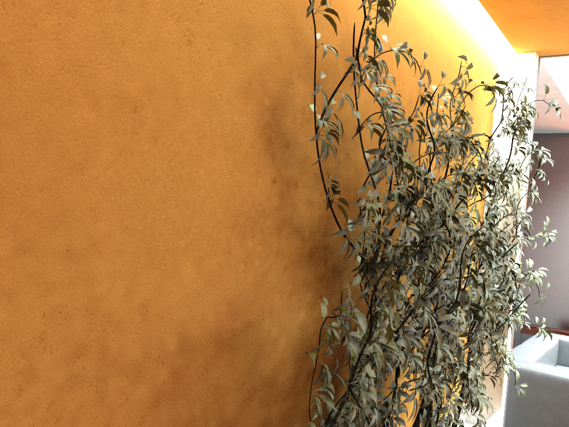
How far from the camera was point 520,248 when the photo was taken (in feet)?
11.9

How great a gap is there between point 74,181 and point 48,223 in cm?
11

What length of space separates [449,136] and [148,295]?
1.42 m

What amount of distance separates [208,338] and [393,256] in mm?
851

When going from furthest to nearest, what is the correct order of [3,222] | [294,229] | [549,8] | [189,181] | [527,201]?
1. [527,201]
2. [549,8]
3. [294,229]
4. [189,181]
5. [3,222]

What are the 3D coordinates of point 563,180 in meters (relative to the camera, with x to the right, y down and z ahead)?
(3.42, -0.41, 6.62)

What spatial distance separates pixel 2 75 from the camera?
3.55ft

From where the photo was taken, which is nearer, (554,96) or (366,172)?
(366,172)

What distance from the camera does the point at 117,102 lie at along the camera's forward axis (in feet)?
4.30

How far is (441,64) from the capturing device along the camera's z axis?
308 cm

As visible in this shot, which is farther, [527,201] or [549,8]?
[527,201]

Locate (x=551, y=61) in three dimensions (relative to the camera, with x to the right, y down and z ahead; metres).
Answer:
(2.16, -1.23, 4.38)

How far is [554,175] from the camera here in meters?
6.68

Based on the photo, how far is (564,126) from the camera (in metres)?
6.25

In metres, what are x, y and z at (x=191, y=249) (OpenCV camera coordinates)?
(-0.27, 0.11, 1.56)

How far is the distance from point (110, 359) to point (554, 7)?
3106 millimetres

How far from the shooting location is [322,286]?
7.14ft

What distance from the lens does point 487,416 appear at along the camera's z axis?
3.91 metres

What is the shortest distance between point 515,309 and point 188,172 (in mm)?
2692

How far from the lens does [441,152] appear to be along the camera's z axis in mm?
2154

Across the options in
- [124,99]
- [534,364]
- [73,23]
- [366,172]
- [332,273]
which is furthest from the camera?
[534,364]

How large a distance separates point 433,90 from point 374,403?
1714 millimetres

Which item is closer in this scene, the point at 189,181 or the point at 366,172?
the point at 189,181
